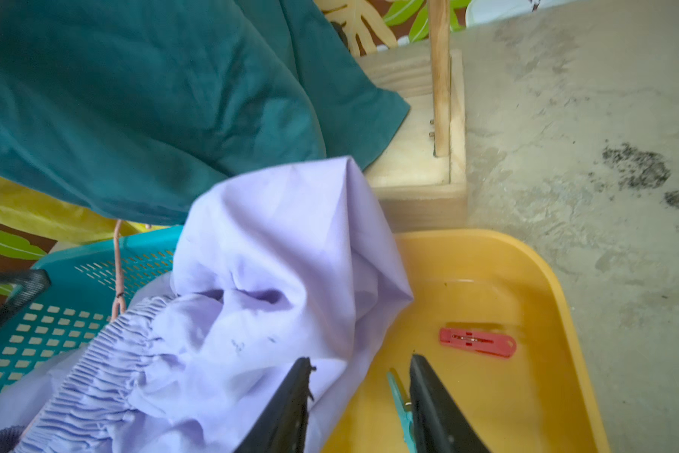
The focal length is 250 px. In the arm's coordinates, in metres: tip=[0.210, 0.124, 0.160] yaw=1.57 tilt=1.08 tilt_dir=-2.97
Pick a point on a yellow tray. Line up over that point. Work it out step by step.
Yellow tray: pixel (545, 275)
Going straight down, the gripper lands at: (411, 392)
Offset right in the picture ~ 0.104 m
Offset up in the picture ~ 0.059 m
Picture right, in the arm's axes = (cos(yaw), sin(yaw)) = (cos(1.57), sin(1.57)) = (0.001, 1.000)
Picture up, in the arm's axes = (-sin(yaw), cos(yaw)) = (-1.000, 0.001)
Move = offset right * picture right + offset up * picture up = 0.104 * (0.001, 1.000) + 0.059 * (-1.000, 0.001) = (-0.059, 0.104) m
Target = tip + move = (0.210, 0.124) + (-0.059, 0.104) = (0.151, 0.228) m
Length of the move = sqrt((-0.059)**2 + 0.104**2) = 0.120 m
Lined up already (within 0.02 m)? 0.120 >= 0.02, so no
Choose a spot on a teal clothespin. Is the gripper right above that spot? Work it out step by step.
Teal clothespin: pixel (398, 401)
Going straight down, the gripper lands at: (411, 392)
Offset right in the picture ~ -0.010 m
Offset up in the picture ~ -0.006 m
Picture right, in the arm's axes = (cos(yaw), sin(yaw)) = (cos(1.57), sin(1.57)) = (0.001, 1.000)
Picture up, in the arm's axes = (-sin(yaw), cos(yaw)) = (-1.000, 0.001)
Move = offset right * picture right + offset up * picture up = -0.010 * (0.001, 1.000) + (-0.006) * (-1.000, 0.001) = (0.006, -0.010) m
Target = tip + move = (0.210, 0.124) + (0.006, -0.010) = (0.216, 0.114) m
Length of the move = sqrt(0.006**2 + (-0.010)**2) = 0.012 m
Lined up (within 0.02 m)? 0.012 < 0.02, so yes
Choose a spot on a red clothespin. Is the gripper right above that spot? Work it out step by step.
Red clothespin: pixel (477, 342)
Going straight down, the gripper lands at: (411, 392)
Offset right in the picture ~ 0.058 m
Offset up in the picture ~ 0.031 m
Picture right, in the arm's axes = (cos(yaw), sin(yaw)) = (cos(1.57), sin(1.57)) = (0.001, 1.000)
Picture up, in the arm's axes = (-sin(yaw), cos(yaw)) = (-1.000, 0.001)
Move = offset right * picture right + offset up * picture up = 0.058 * (0.001, 1.000) + 0.031 * (-1.000, 0.001) = (-0.031, 0.058) m
Target = tip + move = (0.210, 0.124) + (-0.031, 0.058) = (0.179, 0.182) m
Length of the move = sqrt((-0.031)**2 + 0.058**2) = 0.066 m
Lined up (within 0.02 m)? 0.066 >= 0.02, so no
